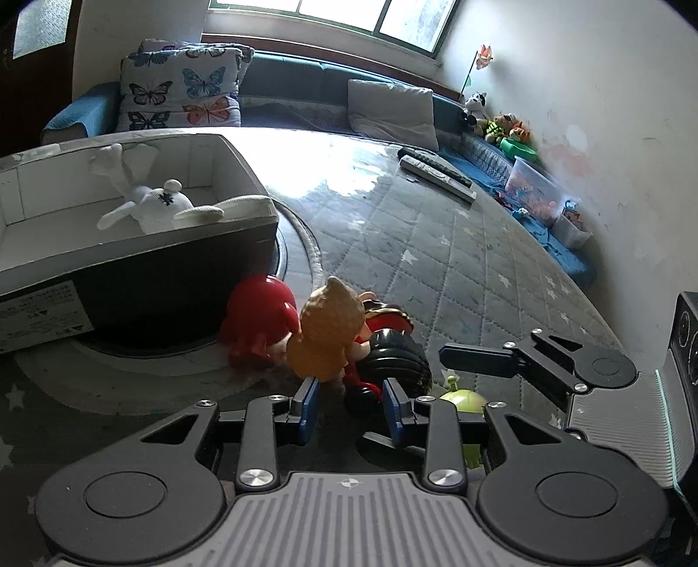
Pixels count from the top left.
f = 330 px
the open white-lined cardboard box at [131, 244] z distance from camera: 6.2 inches
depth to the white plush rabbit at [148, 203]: 8.8 inches
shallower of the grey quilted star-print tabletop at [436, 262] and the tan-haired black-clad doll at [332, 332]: the tan-haired black-clad doll
